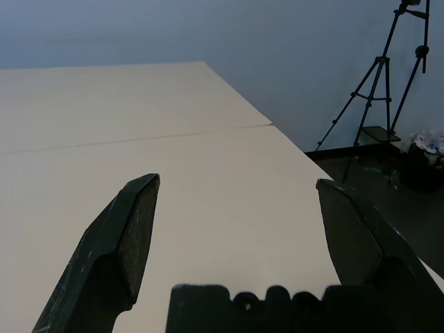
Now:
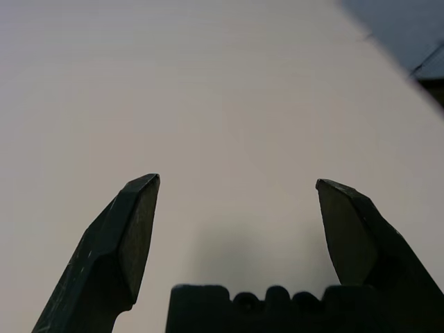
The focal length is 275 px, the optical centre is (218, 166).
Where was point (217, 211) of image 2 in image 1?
[164, 294]
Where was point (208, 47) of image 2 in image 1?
[144, 141]
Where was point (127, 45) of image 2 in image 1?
[66, 142]
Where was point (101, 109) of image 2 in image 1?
[38, 206]
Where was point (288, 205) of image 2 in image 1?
[229, 278]
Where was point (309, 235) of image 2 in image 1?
hidden
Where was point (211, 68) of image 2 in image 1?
[148, 160]
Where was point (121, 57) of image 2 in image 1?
[60, 153]
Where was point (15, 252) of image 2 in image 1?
out of view
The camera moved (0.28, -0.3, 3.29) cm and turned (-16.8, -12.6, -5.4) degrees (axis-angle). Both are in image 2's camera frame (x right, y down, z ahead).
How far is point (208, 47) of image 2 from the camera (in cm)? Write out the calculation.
Match in image 1: (144, 141)
Lens distortion: small
Corrected for the turn = (144, 141) rotated by (16.8, 12.6, 5.4) degrees = (210, 53)
Disparity in y = 53 - 47 = 6 px, too small to triangulate
Estimated depth: about 41.3 cm
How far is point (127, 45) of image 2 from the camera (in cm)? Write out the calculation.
Match in image 1: (66, 142)
Lens distortion: small
Corrected for the turn = (66, 142) rotated by (16.8, 12.6, 5.4) degrees = (136, 51)
Disparity in x = 136 - 127 = 9 px, too small to triangulate
Estimated depth: about 42.7 cm
